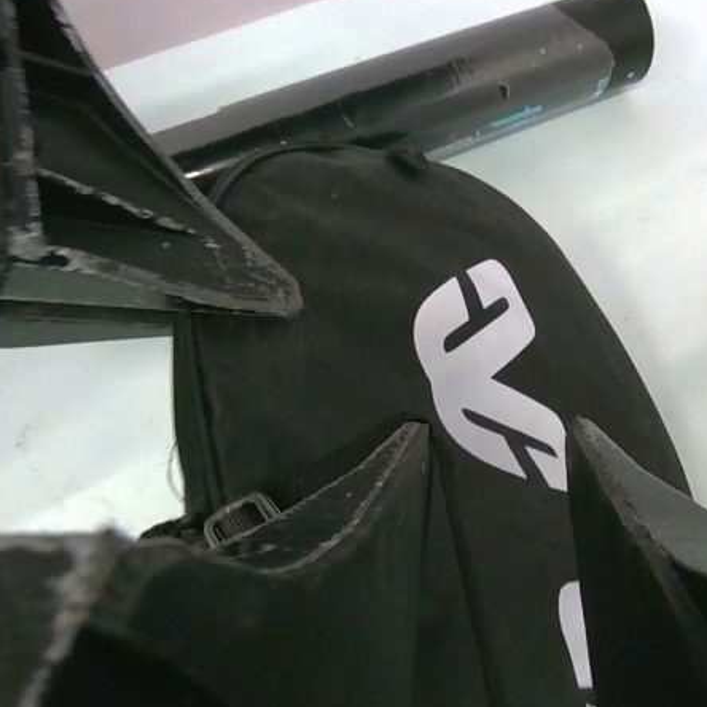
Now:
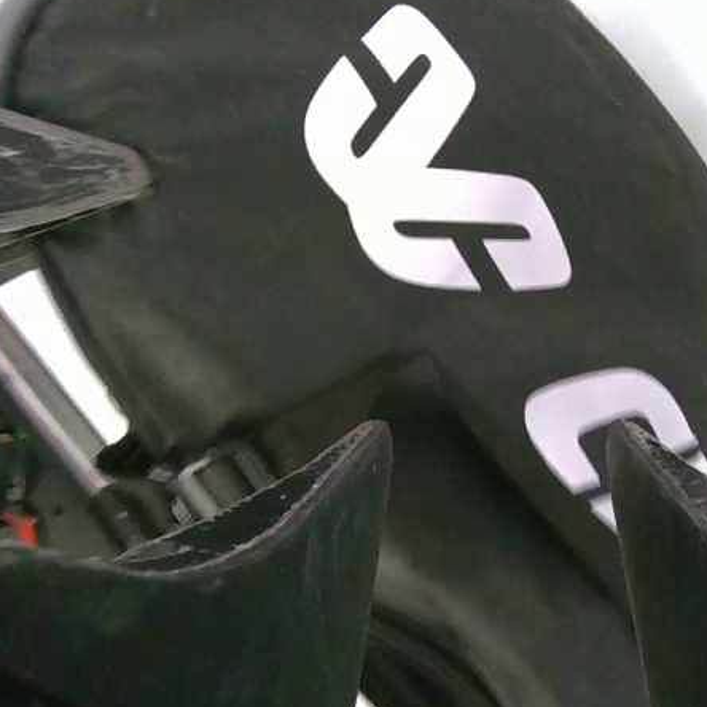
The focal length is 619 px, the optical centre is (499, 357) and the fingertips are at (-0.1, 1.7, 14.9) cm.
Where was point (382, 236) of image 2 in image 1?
[454, 416]
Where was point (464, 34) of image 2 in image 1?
[531, 296]
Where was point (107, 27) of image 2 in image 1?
[302, 193]
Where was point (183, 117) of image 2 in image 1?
[336, 273]
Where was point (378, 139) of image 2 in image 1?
[463, 344]
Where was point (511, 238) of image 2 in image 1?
[544, 452]
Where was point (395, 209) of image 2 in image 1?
[465, 400]
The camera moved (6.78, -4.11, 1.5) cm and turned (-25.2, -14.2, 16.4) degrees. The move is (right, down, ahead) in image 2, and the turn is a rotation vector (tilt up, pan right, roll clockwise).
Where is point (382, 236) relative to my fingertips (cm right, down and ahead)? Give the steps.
Same point in image 1: (454, 416)
Lens distortion: small
Without the rotation = (454, 416) rotated by (25.2, 14.2, -16.4) degrees = (589, 124)
Parallax in x = 589 − 382 = 207 px
Pixels from centre = 589 − 499 = 90 px
Depth = (focal length × move right − pixels from centre × move ahead) ÷ parallax = (619 × 6.78 − 90 × 1.5) ÷ 207 = (4196.82 − 135) ÷ 207 = 4061.82 ÷ 207 = 19.6 cm
Right of the camera = (x − centre x) × depth ÷ focal length = (382 − 499) × 19.6 ÷ 619 = -3.7 cm
Down from the camera = (y − centre y) × depth ÷ focal length = (236 − 357) × 19.6 ÷ 619 = -3.8 cm
Offset = (right, down, depth) − fingertips = (-3.7, -3.8, 19.6) − (-0.1, 1.7, 14.9) = (-3.6, -5.5, 4.7) cm
Would the fingertips close on that exact spot? no
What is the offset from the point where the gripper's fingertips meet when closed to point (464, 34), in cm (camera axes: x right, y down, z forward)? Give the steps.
Same point in image 1: (531, 296)
Lens distortion: small
Without the rotation = (531, 296) rotated by (25.2, 14.2, -16.4) degrees = (641, -54)
Parallax in x = 641 − 464 = 177 px
Pixels from centre = 641 − 499 = 142 px
Depth = (focal length × move right − pixels from centre × move ahead) ÷ parallax = (619 × 6.78 − 142 × 1.5) ÷ 177 = (4196.82 − 213) ÷ 177 = 3983.82 ÷ 177 = 22.5 cm
Right of the camera = (x − centre x) × depth ÷ focal length = (464 − 499) × 22.5 ÷ 619 = -1.3 cm
Down from the camera = (y − centre y) × depth ÷ focal length = (34 − 357) × 22.5 ÷ 619 = -11.7 cm
Offset = (right, down, depth) − fingertips = (-1.3, -11.7, 22.5) − (-0.1, 1.7, 14.9) = (-1.2, -13.4, 7.6) cm
Would the fingertips close on that exact spot? no
